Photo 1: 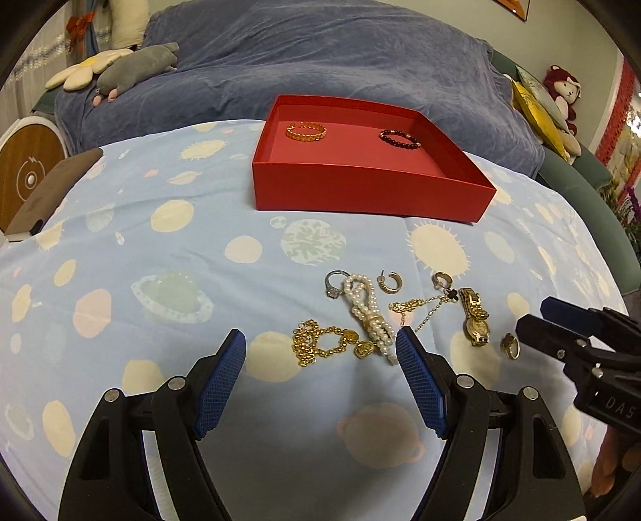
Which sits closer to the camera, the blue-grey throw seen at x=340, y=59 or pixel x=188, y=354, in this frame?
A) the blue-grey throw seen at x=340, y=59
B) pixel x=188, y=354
B
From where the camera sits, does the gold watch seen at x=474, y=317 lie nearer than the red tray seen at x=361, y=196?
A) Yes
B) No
A
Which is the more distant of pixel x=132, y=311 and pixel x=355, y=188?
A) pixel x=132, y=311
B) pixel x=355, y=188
B
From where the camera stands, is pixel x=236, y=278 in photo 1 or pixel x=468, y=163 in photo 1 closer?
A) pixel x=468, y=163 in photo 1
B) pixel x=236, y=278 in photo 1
B
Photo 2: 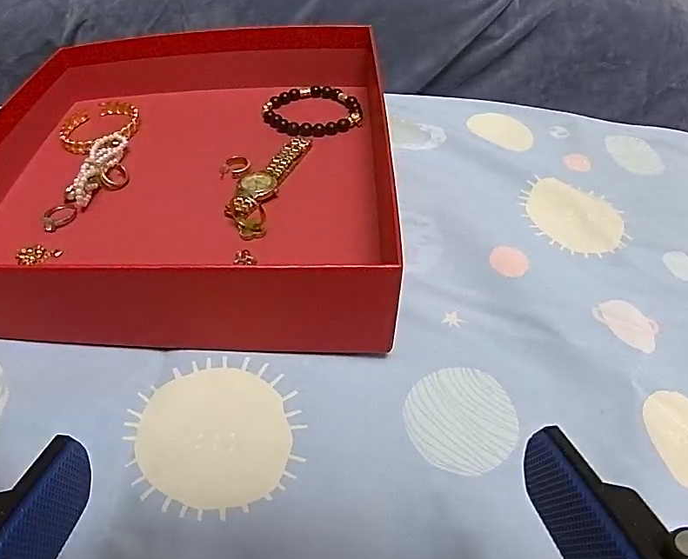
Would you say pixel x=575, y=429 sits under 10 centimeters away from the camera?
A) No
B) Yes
A
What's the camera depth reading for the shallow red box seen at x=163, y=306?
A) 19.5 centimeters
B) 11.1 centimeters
A
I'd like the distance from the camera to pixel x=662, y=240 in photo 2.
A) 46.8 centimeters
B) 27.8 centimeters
B
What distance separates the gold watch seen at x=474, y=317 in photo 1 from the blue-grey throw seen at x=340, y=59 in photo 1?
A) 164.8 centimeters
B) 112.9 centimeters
B
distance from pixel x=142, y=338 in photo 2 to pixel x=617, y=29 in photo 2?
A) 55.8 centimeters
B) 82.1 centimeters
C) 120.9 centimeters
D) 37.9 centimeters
B
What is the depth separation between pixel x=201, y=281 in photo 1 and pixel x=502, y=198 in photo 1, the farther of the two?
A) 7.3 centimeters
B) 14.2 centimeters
B
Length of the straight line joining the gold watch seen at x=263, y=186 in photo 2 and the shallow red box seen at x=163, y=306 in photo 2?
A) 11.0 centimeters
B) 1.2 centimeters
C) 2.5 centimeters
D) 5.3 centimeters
A
